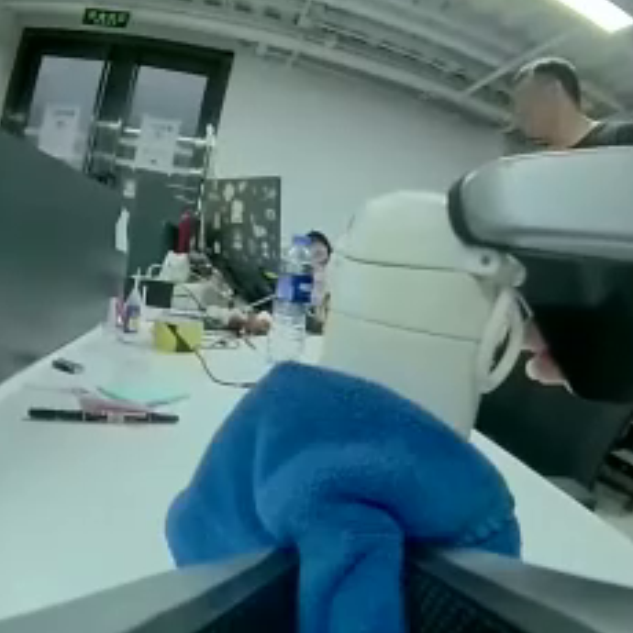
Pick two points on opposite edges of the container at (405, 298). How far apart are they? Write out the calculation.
True size: about 7.0 cm
Opposite edges: (336, 256), (519, 345)
Size in the image = sqrt((519 - 336)^2 + (345 - 256)^2) = 203 px
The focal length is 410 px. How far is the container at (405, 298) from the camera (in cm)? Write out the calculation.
Depth = focal length * true size / size in the image = 410 * 7.0 / 203 = 14.1 cm
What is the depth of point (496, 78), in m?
3.007
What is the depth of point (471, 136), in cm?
379.2
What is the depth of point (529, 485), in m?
0.415
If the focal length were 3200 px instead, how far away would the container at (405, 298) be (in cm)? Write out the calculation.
Depth = focal length * true size / size in the image = 3200 * 7.0 / 203 = 110.3 cm
